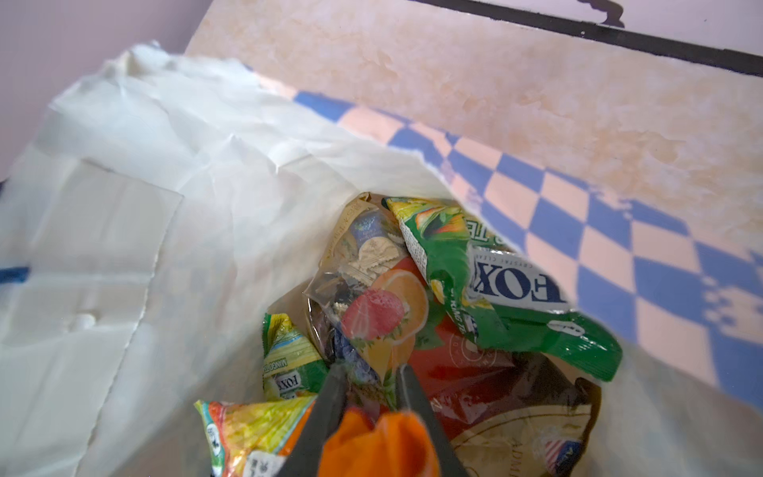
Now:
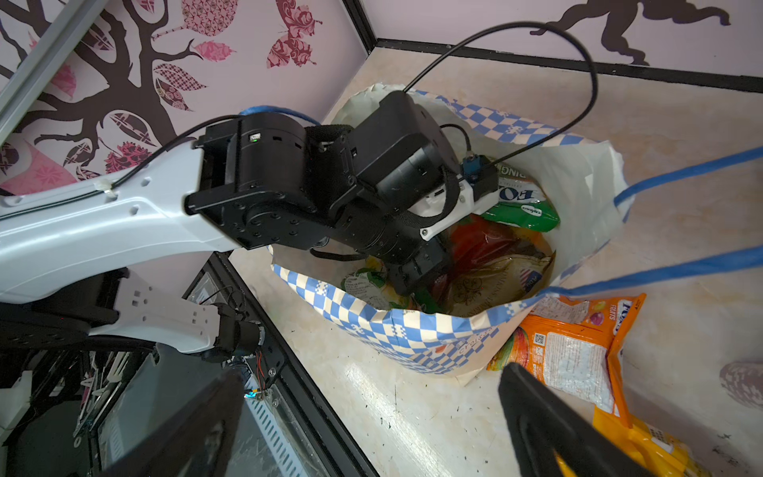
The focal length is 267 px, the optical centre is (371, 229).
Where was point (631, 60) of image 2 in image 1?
[603, 17]
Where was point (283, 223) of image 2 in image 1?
moved
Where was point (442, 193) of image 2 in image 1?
moved
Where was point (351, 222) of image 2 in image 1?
moved
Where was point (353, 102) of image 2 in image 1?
[82, 120]
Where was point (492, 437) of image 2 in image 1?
out of view
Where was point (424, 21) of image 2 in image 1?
out of view
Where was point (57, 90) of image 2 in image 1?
out of view
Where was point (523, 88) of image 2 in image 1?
[472, 52]
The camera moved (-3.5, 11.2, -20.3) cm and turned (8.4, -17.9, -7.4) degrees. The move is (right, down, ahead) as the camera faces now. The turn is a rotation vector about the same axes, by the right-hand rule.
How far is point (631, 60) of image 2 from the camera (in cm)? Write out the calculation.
Same point in image 1: (603, 17)
Lens distortion: small, but non-square pixels can throw off triangulation
Estimated depth ~ 45.4 cm
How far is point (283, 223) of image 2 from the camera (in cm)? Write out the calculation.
Same point in image 1: it moved, so can't triangulate
Estimated depth ~ 18.9 cm
